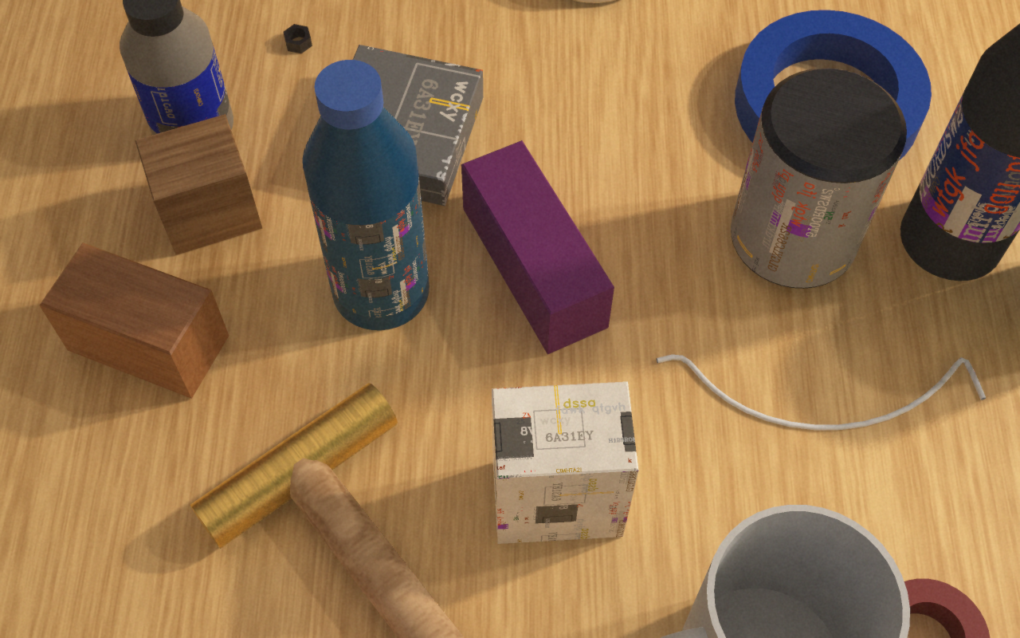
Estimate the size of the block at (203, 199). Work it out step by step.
Physical size ~ 6.9 cm
Edges: (181, 126), (216, 241)
Apparent size = sqrt((216 - 181)**2 + (241 - 126)**2) = 120 px
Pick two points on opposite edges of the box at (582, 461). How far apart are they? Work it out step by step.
Physical size ~ 6.5 cm
Edges: (493, 466), (637, 458)
Apparent size = sqrt((637 - 493)**2 + (466 - 458)**2) = 144 px
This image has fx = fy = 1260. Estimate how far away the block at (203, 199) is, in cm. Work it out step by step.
Depth = focal length * physical size / apparent size = 1260 * 6.9 / 120 = 72.5 cm
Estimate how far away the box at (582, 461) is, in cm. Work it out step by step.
Depth = focal length * physical size / apparent size = 1260 * 6.5 / 144 = 56.9 cm
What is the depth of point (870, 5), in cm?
83.0
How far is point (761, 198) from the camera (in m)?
0.671
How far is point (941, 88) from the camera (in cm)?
79.5
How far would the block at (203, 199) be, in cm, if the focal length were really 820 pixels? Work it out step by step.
Depth = focal length * physical size / apparent size = 820 * 6.9 / 120 = 47.1 cm
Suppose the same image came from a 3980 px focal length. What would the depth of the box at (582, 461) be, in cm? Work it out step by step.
Depth = focal length * physical size / apparent size = 3980 * 6.5 / 144 = 179.7 cm
